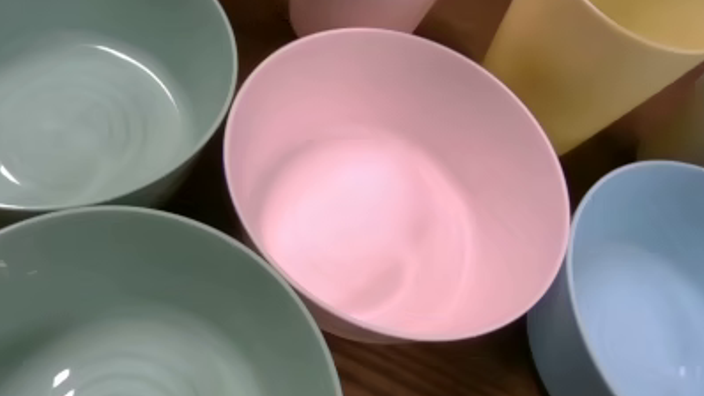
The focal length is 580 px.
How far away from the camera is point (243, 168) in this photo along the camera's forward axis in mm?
204

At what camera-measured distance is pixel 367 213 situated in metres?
0.236

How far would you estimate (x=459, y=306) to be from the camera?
8.68 inches

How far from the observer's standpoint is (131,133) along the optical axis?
22.4 cm

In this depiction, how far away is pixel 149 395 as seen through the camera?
0.177 metres

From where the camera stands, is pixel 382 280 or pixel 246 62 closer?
pixel 382 280

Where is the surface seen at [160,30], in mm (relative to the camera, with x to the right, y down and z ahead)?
(-79, -68, 233)

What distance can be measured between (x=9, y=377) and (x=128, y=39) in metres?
0.144

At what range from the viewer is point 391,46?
8.98 inches

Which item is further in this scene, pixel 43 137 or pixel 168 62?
pixel 168 62

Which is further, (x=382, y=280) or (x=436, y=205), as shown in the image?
(x=436, y=205)

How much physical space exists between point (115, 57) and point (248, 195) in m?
0.088

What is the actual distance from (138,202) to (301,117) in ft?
0.264

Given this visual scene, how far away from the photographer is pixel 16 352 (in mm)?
166

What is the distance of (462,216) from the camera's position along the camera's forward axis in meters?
0.245

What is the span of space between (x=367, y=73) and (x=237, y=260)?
0.345 ft

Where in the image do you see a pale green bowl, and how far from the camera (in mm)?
(92,391), 173 mm

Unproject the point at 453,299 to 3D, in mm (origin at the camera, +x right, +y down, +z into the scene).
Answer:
(39, 40, 224)
